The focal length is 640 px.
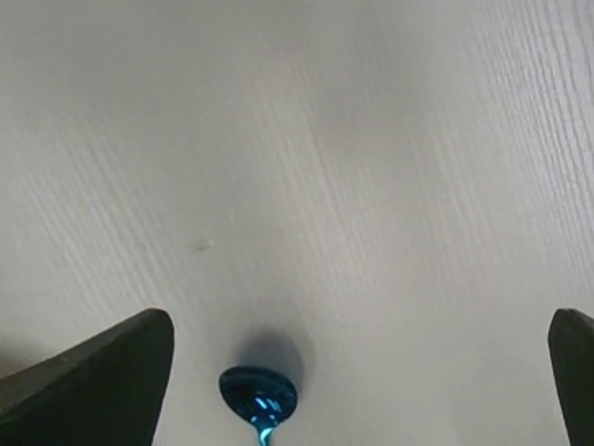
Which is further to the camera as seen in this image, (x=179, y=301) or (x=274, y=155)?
(x=179, y=301)

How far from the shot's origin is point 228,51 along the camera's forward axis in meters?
0.281

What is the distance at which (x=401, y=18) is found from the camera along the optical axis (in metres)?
0.264

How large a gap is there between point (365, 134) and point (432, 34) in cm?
5.1

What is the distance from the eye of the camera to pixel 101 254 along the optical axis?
1.061 ft

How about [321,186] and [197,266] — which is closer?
[321,186]

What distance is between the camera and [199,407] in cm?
34.6

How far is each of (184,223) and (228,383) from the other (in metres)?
0.080

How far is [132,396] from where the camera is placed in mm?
129

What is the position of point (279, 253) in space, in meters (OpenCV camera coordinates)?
(-0.008, 0.014, 0.309)

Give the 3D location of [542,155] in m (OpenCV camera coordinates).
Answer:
(0.109, -0.030, 0.273)

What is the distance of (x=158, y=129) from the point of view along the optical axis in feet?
0.976

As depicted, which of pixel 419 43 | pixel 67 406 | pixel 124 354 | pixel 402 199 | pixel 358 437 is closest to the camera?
pixel 67 406

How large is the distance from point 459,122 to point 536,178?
4.3 centimetres

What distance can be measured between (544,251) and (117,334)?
0.220m

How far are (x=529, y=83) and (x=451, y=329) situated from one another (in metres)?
0.123

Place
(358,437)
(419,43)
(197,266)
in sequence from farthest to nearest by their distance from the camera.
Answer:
1. (358,437)
2. (197,266)
3. (419,43)

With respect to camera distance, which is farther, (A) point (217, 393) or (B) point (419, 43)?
(A) point (217, 393)

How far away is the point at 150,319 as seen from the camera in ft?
0.462

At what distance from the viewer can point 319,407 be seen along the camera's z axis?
335 mm

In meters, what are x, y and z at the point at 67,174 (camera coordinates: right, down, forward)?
(-0.106, -0.022, 0.312)

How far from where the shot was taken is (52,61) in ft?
0.968

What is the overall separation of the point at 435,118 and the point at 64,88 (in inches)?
6.53
